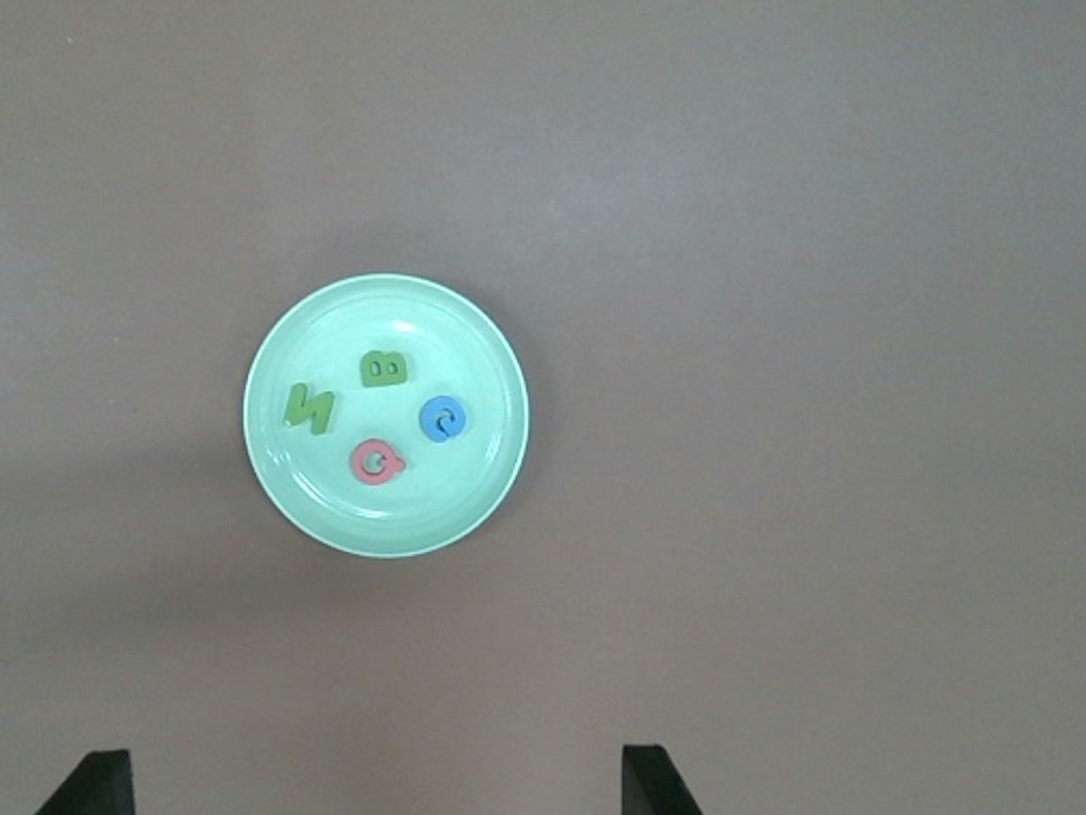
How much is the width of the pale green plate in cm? 19.9
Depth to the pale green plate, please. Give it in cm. 58.1
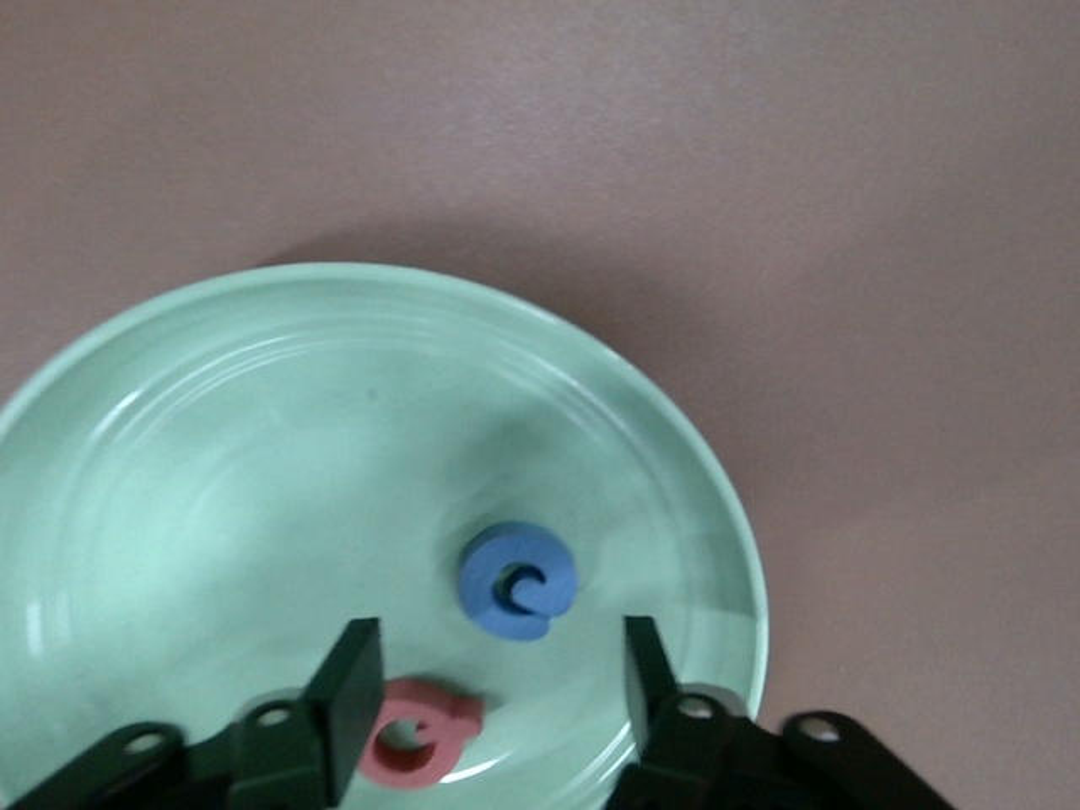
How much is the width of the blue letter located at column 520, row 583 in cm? 3.0
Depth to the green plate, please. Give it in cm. 16.8
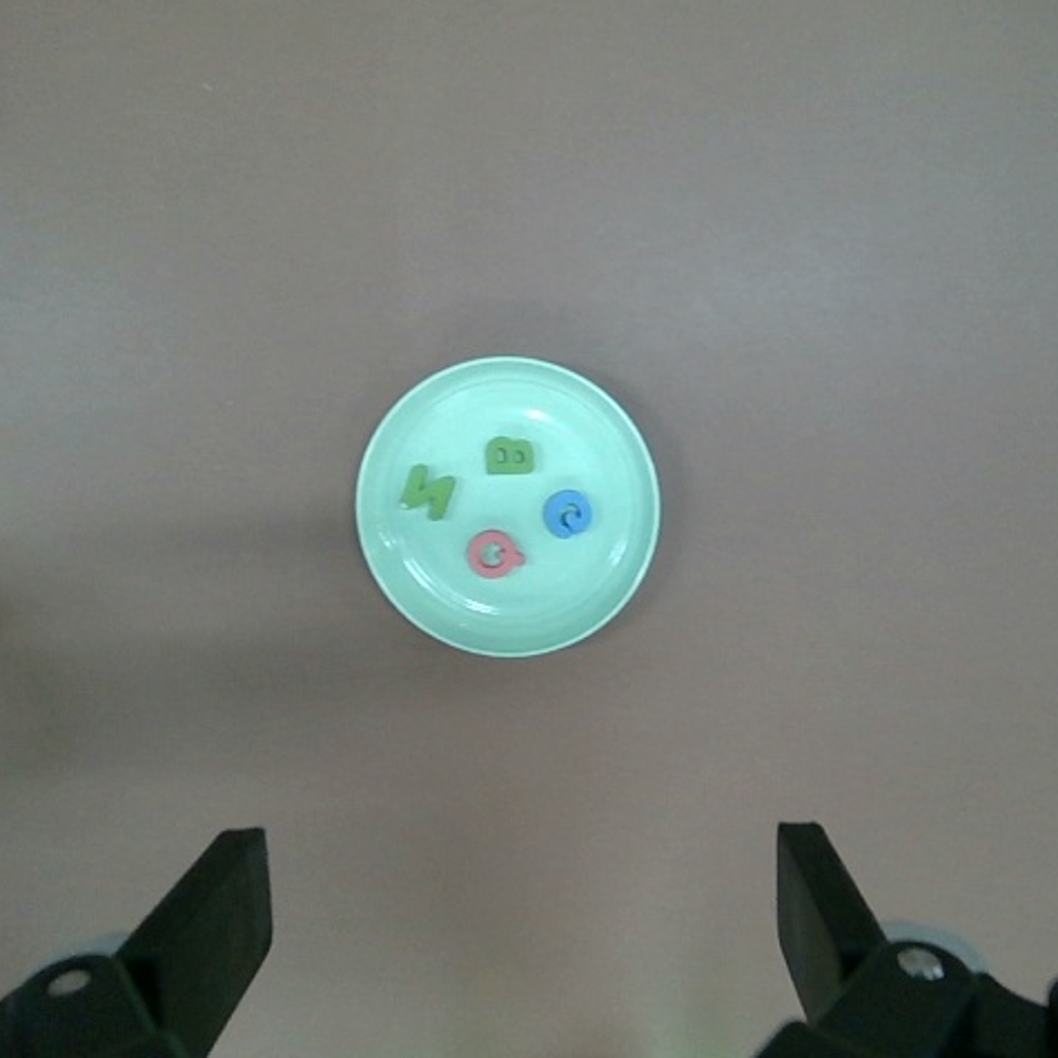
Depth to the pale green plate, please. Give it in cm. 57.7
